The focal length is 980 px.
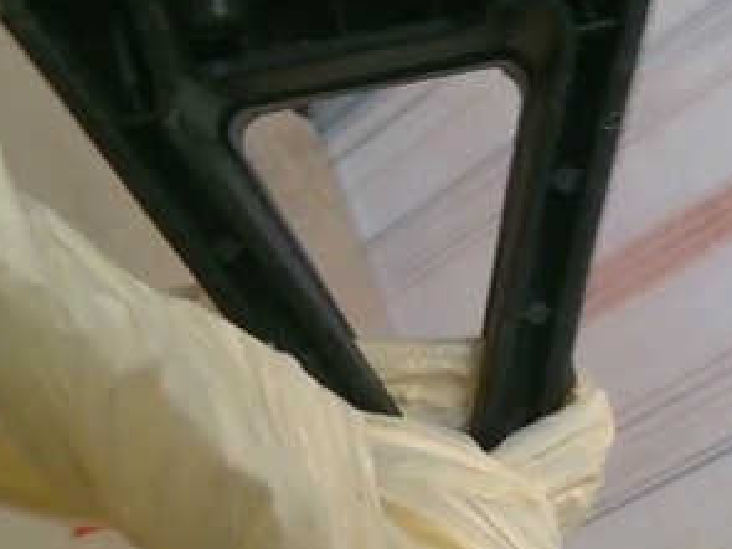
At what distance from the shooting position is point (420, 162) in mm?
787

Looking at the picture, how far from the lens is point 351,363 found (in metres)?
0.108

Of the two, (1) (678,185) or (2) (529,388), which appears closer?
(2) (529,388)

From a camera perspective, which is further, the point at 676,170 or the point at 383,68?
the point at 676,170

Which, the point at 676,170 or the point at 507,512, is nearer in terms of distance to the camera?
the point at 507,512

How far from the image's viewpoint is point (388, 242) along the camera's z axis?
78.4cm

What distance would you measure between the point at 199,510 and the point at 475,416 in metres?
0.044

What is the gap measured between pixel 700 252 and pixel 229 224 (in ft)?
1.888

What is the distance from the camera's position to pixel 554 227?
0.341 ft

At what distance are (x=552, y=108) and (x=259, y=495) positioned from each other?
49 millimetres

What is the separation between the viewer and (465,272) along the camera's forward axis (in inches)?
28.84

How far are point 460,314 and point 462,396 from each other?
61.5 centimetres

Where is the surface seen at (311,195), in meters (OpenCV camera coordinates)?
(-0.039, -0.057, 0.740)

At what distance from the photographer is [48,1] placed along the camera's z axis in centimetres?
9.3

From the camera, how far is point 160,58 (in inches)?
3.72

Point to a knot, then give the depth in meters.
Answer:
(442, 520), 0.087 meters

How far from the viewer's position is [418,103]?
80.7 centimetres

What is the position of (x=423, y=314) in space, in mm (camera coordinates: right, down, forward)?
(45, 31, 743)
